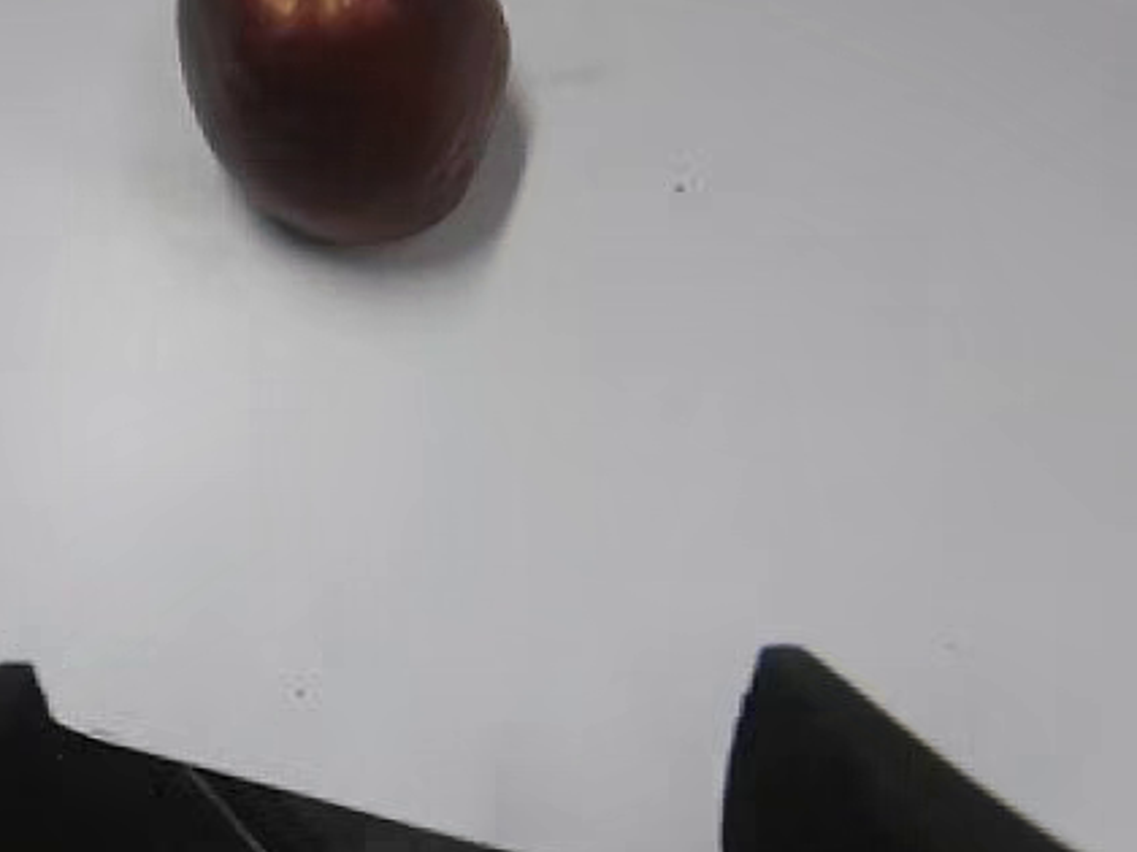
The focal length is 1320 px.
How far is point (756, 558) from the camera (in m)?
0.313
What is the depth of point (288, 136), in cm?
27.3
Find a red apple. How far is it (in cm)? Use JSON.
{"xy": [345, 44], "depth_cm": 25.7}
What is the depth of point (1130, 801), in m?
0.301
